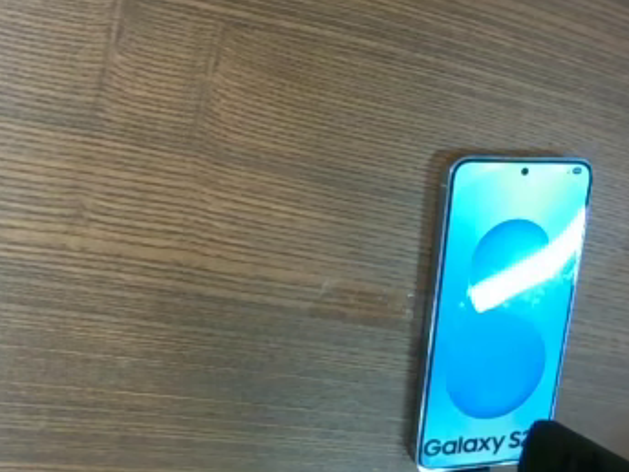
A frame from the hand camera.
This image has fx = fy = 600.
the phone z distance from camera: 9.9 inches
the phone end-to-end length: 5.7 inches
